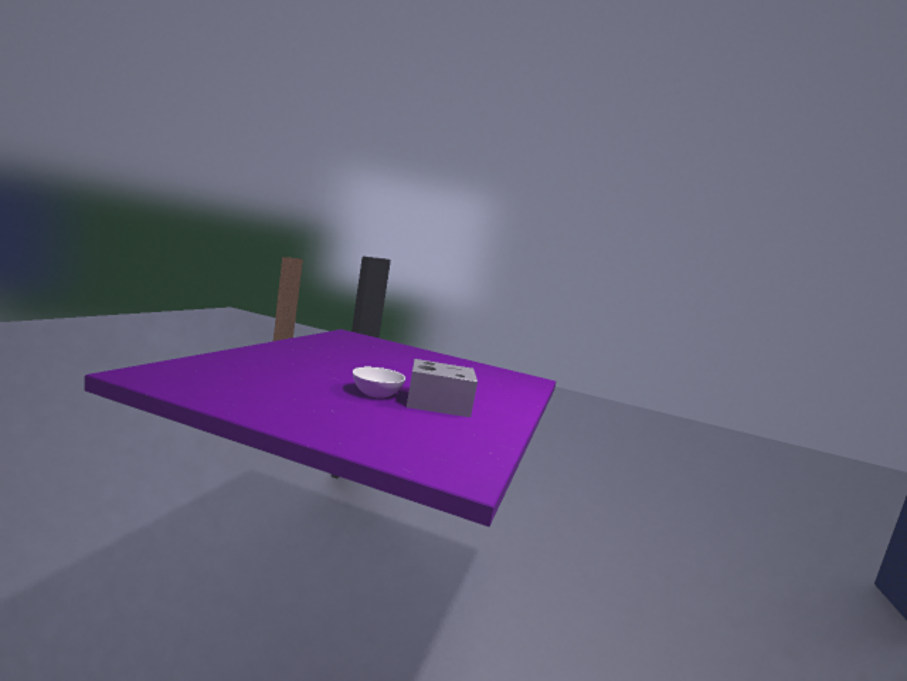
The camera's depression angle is 10°.
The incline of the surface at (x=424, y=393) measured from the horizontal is 90°.
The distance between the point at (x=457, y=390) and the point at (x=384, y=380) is 0.173 m.
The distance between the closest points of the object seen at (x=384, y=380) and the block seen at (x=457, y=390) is 0.011 m.
